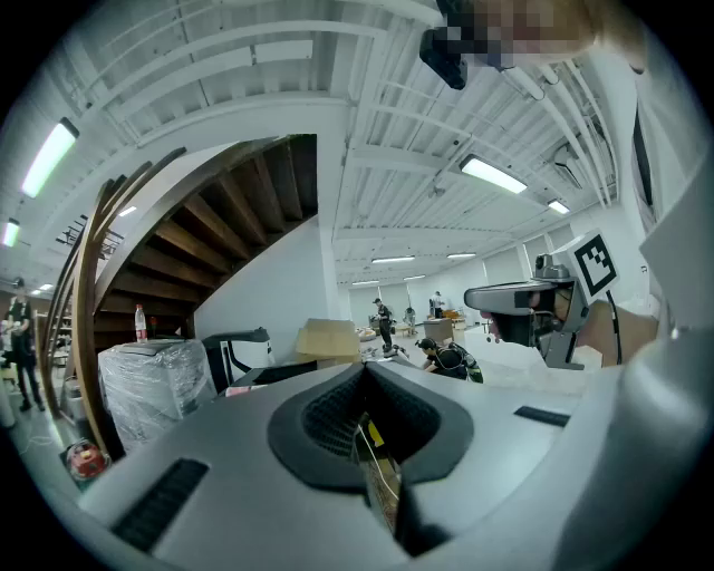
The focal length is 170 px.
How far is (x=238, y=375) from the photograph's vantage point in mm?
1181

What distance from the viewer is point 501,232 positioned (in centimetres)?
371.2

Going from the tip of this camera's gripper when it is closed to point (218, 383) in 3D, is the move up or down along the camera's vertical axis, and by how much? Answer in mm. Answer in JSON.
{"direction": "down", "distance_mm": 833}

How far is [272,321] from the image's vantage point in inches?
71.37

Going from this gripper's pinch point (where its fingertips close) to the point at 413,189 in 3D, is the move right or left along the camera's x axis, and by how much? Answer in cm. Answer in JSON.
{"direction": "right", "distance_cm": 71.9}

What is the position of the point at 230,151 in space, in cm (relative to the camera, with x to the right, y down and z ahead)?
(-81.9, -84.6, 75.6)

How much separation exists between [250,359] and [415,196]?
9.002 feet

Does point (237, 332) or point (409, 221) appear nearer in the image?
point (237, 332)

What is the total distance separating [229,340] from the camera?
1.229 meters

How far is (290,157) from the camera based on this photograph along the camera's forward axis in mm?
1078

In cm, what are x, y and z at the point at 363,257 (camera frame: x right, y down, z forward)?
(13.2, -67.8, 440.6)

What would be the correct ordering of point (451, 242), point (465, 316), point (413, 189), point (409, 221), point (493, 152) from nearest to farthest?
point (493, 152), point (413, 189), point (409, 221), point (451, 242), point (465, 316)

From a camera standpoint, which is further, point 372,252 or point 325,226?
point 372,252

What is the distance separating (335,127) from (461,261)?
6.075 m

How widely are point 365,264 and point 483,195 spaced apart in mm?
3069

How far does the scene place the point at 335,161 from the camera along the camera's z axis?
1191 mm

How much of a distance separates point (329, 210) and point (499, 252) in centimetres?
580.2

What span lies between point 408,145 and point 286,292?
2048 millimetres

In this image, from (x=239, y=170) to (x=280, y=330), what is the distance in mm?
1637

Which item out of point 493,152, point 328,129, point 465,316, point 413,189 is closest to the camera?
point 328,129

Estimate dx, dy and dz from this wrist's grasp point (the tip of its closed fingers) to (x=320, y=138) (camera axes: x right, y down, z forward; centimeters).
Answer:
(-27.0, -106.2, 84.2)

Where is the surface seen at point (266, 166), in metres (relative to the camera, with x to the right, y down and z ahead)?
(-0.726, -0.917, 1.077)

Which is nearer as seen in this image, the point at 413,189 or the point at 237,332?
the point at 237,332

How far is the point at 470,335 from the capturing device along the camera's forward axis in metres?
3.017

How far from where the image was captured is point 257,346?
53.22 inches

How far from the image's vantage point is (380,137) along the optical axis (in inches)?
47.90

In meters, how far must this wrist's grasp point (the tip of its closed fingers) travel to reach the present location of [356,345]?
1.410
